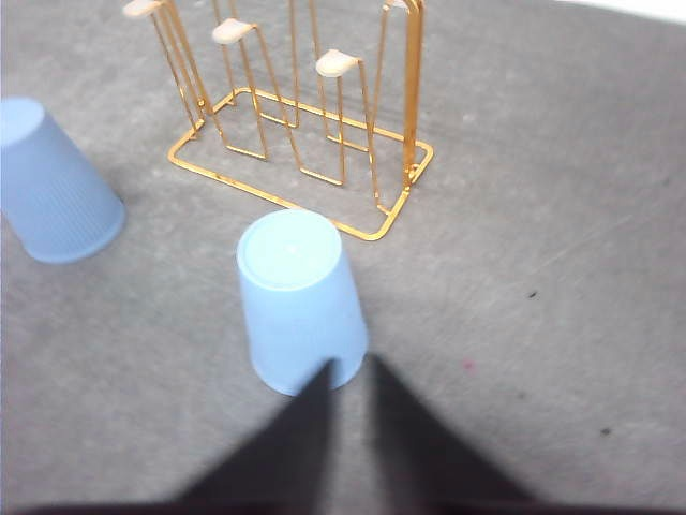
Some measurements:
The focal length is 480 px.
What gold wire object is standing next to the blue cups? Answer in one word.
Rack
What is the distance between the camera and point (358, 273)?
378 mm.
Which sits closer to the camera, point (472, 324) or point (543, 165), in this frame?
Point (472, 324), it seems.
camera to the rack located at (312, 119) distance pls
I'd estimate 493 mm.
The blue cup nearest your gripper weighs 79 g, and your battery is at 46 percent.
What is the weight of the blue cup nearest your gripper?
It weighs 79 g.
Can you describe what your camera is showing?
Upside-down blue cups stand on a grey surface near a gold wire rack, with the blurry dark tips of the gripper at the bottom.
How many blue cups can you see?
Two blue cups
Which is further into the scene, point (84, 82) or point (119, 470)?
Point (84, 82) is more distant.
